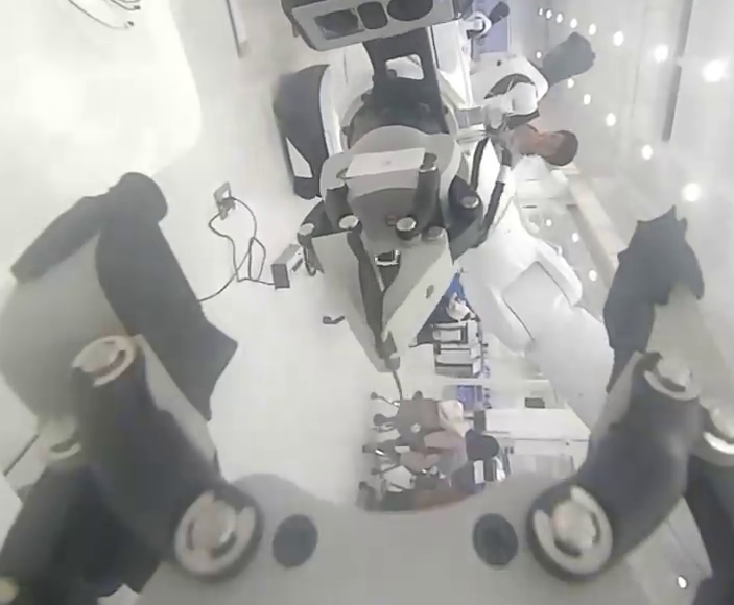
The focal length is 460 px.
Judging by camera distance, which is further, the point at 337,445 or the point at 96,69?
the point at 337,445

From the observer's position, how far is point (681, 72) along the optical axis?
5215 millimetres

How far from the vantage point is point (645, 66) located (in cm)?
568.2

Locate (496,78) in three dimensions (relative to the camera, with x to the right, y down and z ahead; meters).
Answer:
(0.636, -1.094, 2.047)

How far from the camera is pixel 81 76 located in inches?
14.44

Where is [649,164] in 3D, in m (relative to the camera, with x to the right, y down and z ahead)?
(4.088, -1.988, 6.078)

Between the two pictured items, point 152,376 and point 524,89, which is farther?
point 524,89

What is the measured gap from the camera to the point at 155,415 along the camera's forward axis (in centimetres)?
7.5

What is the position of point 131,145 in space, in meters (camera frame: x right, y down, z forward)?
(-0.214, -0.148, 0.426)

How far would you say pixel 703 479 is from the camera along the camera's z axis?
2.98 inches

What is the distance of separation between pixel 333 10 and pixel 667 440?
0.169m

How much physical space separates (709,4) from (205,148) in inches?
244.22

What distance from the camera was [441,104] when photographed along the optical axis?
0.249 metres

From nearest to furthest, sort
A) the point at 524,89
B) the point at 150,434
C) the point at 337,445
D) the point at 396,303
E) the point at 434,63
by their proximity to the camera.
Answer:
1. the point at 150,434
2. the point at 396,303
3. the point at 434,63
4. the point at 524,89
5. the point at 337,445

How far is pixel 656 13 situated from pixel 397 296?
24.735 ft

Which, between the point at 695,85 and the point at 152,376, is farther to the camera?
the point at 695,85

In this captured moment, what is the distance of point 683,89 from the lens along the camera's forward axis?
5.238 meters

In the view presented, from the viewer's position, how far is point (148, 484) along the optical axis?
0.071 m

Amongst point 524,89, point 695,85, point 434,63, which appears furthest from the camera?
point 695,85

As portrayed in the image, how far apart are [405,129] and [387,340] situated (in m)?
0.118

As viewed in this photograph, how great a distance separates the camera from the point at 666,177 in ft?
19.143

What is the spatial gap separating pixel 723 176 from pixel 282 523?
6526 mm

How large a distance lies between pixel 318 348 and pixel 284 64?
1.686 metres
